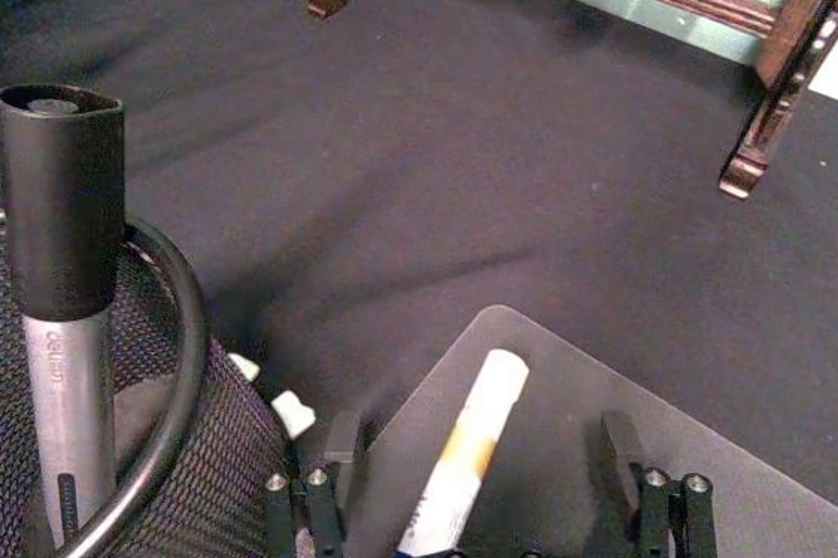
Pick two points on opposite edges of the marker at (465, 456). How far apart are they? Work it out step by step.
Physical size ≈ 1.5 cm
Edges: (445, 447), (487, 466)
Apparent size = √((487 - 445)² + (466 - 447)²) = 46 px
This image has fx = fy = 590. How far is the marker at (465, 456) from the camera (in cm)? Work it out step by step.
Distance = focal length × physical size / apparent size = 590 × 1.5 / 46 = 19.2 cm
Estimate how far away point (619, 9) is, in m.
0.349
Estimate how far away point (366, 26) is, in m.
0.341
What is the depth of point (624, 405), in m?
0.205
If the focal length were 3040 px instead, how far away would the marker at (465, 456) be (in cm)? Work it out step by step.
Distance = focal length × physical size / apparent size = 3040 × 1.5 / 46 = 99.1 cm
